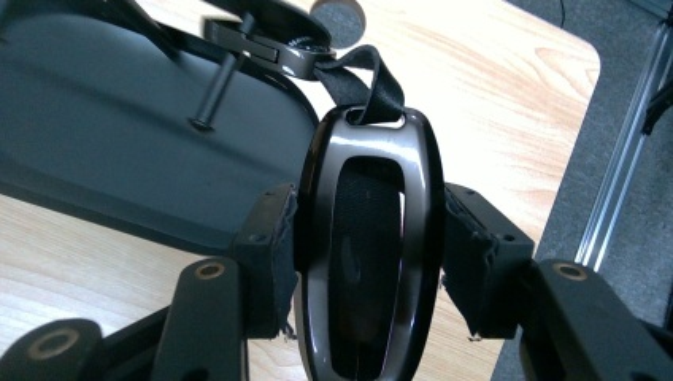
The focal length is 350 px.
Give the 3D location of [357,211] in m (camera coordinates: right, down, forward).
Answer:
(0.006, 0.006, 0.092)

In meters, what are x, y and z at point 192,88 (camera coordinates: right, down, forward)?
(-0.117, -0.084, 0.282)

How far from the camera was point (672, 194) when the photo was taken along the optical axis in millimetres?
1125

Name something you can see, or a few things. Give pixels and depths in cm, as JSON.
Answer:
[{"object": "glossy dark key fob", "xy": [369, 245], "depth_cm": 9.1}]

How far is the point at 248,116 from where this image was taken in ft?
0.941

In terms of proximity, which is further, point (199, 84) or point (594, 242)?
point (594, 242)

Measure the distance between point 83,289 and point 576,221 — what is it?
125.9 centimetres

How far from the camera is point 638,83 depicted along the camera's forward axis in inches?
43.71

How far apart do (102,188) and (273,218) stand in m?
0.257

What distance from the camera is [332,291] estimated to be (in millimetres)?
93

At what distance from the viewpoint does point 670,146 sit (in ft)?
3.686

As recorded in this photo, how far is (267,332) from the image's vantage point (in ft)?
0.249

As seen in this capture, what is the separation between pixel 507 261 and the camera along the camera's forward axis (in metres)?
0.071

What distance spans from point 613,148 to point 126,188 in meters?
1.347

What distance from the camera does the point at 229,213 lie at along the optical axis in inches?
11.23

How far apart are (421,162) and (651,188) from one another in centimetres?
143.6

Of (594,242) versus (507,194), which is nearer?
(507,194)
